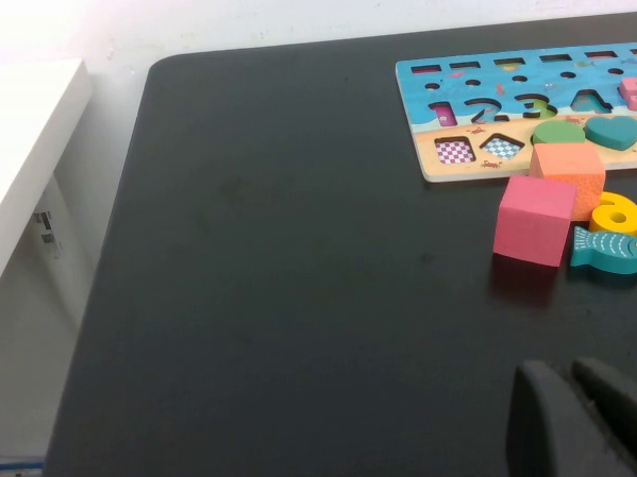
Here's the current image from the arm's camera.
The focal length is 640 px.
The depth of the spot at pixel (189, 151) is 49.3 cm.
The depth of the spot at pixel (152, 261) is 39.1 cm.
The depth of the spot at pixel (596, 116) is 48.3 cm.
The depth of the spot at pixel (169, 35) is 63.3 cm.
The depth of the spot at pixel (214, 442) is 28.7 cm.
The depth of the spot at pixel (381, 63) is 59.5 cm.
